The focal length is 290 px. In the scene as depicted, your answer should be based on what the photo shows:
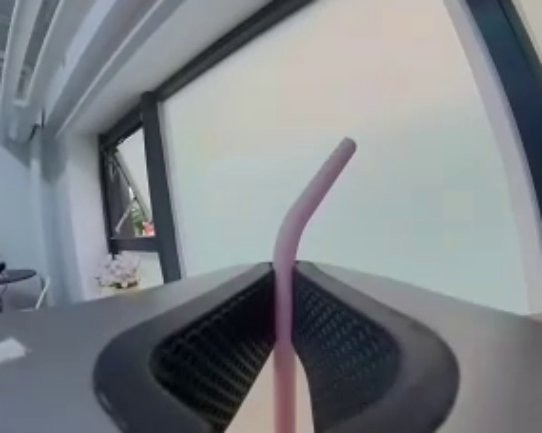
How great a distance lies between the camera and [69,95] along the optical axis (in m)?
1.78

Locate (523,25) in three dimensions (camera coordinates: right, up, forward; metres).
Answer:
(0.613, 0.409, 0.436)

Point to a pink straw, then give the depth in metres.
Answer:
[286, 308], 0.115 metres

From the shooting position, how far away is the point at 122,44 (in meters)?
1.19

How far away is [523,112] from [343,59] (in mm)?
577

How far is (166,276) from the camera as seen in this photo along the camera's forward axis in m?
1.64

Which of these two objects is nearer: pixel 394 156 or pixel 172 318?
pixel 172 318

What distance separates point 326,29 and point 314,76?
0.18 m

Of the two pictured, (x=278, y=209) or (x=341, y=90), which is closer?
(x=341, y=90)

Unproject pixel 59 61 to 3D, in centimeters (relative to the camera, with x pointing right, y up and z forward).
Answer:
(-124.5, 79.6, 129.5)

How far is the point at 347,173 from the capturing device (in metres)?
0.92

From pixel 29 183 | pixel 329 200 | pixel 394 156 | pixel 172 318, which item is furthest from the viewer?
pixel 29 183

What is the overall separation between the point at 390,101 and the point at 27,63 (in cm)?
221.7

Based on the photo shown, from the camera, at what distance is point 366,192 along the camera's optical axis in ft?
2.92

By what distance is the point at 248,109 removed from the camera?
3.766 ft

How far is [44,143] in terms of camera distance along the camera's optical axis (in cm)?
233.8

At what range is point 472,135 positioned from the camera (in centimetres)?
65.3

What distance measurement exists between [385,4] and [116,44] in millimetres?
1344
